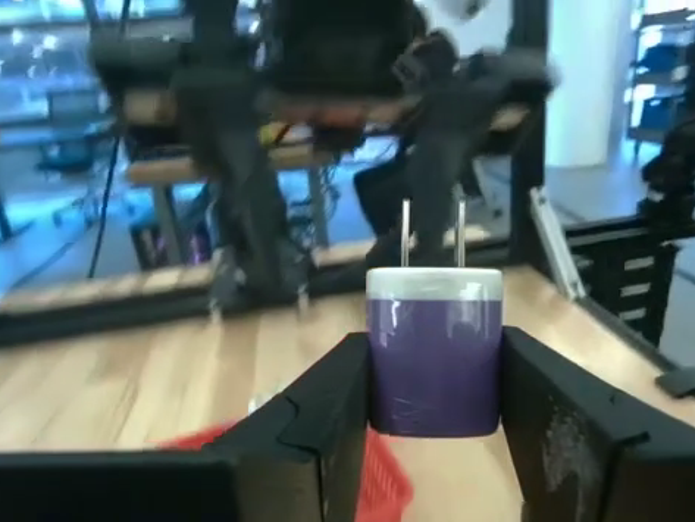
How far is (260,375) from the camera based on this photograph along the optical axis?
0.485m

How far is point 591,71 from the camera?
3.645 meters

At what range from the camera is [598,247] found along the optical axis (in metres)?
0.640

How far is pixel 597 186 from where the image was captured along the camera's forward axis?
3.420 m

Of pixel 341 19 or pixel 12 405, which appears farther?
pixel 12 405

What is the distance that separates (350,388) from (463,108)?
15.1 centimetres

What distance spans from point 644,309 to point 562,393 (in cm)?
73.8

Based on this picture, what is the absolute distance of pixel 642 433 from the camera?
57mm

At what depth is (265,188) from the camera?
0.180 m

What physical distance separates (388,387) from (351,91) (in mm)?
140

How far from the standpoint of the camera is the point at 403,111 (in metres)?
0.203

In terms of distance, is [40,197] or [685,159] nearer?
[685,159]

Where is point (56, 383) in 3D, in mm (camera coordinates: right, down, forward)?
(-300, 127, 519)

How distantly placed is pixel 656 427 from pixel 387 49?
17.6cm

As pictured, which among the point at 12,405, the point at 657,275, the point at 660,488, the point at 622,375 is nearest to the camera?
the point at 660,488

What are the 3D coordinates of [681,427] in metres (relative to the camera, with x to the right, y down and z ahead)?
(0.044, 0.022, 0.059)

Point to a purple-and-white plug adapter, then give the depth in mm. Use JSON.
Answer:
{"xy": [434, 349], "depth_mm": 93}

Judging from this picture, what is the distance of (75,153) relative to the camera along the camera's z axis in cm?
436.6
